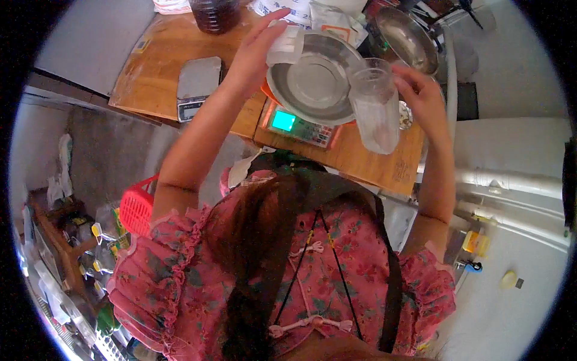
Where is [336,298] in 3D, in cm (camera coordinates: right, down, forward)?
(4.5, 12.0, 16.6)

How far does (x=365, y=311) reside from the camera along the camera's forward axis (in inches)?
6.02

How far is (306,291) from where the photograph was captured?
16.7cm

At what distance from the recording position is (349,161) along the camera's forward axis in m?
0.643

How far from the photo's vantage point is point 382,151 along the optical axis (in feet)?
1.231

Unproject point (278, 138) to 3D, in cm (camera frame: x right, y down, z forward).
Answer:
(-4.7, -14.3, 57.6)

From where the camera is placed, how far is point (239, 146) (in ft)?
4.318

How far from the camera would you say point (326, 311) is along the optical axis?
0.152 meters

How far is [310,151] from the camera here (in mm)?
602

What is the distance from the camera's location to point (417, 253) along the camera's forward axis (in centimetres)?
20.4

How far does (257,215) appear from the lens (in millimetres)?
194

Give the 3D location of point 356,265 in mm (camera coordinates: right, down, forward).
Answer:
(78, 102, 207)
